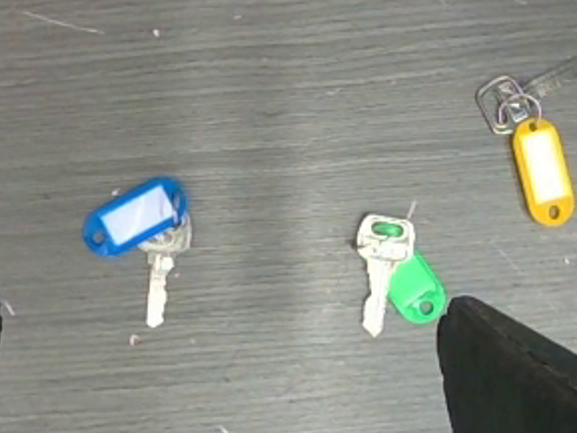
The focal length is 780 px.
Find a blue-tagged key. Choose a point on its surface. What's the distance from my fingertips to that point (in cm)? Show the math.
Where the fingertips would meet: at (215, 304), depth ≈ 14.9 cm
Blue-tagged key: at (150, 210), depth ≈ 34.1 cm
Ahead = object depth − fingertip depth = 34.1 − 14.9 = 19.2 cm
Right of the fingertips ≈ -3.1 cm
Down from the fingertips ≈ -1.9 cm
Total distance = √(ahead² + right² + down²) = √(19.2² + (-3.1)² + (-1.9)²) = 19.5 cm
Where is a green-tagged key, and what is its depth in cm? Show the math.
Position in the image: (416, 292)
Edge pixels: (396, 308), (436, 278)
Span in pixels = √((436 − 396)² + (308 − 278)²) = 50 px
Real span ≈ 2.2 cm
Distance = focal length × real span / span in pixels = 780 × 2.2 / 50 = 34.3 cm
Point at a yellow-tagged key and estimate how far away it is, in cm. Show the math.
Position in the image: (536, 142)
Edge pixels: (530, 118), (556, 225)
Span in pixels = √((556 − 530)² + (225 − 118)²) = 110 px
Real span ≈ 4.9 cm
Distance = focal length × real span / span in pixels = 780 × 4.9 / 110 = 34.7 cm
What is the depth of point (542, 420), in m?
0.10
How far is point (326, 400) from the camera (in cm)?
34.8
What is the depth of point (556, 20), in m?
0.35
